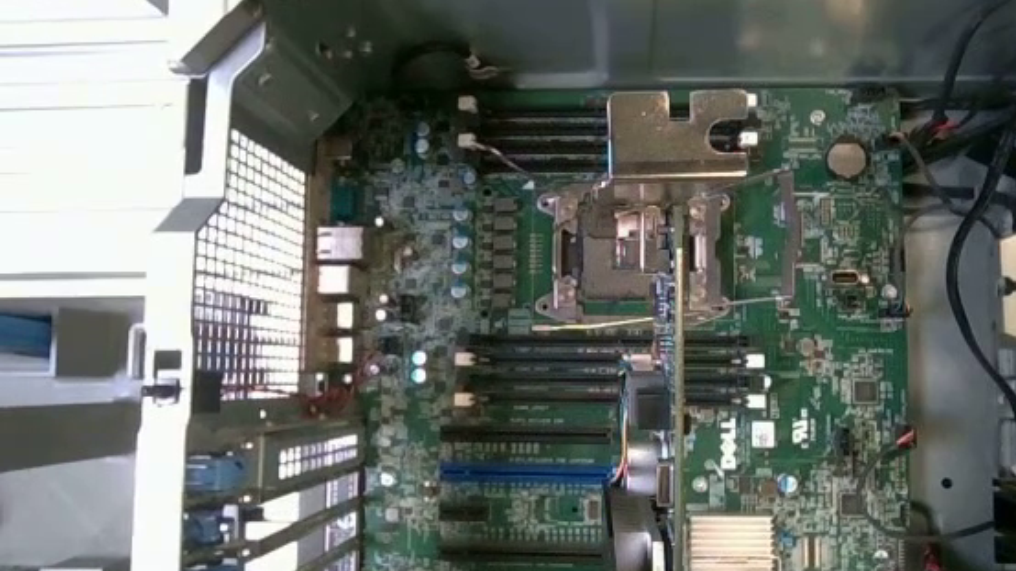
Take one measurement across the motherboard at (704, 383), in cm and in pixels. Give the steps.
Actual span ≈ 28.7 cm
Edges: (357, 386), (906, 382)
Span in pixels = √((906 - 357)² + (386 - 382)²) = 549 px
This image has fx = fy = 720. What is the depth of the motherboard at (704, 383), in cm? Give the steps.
Depth = focal length × actual span / span in pixels = 720 × 28.7 / 549 = 37.6 cm
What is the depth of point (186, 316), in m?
0.239
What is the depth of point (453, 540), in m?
0.378
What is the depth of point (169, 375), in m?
0.239
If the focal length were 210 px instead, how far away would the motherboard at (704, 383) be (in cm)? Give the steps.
Depth = focal length × actual span / span in pixels = 210 × 28.7 / 549 = 11.0 cm
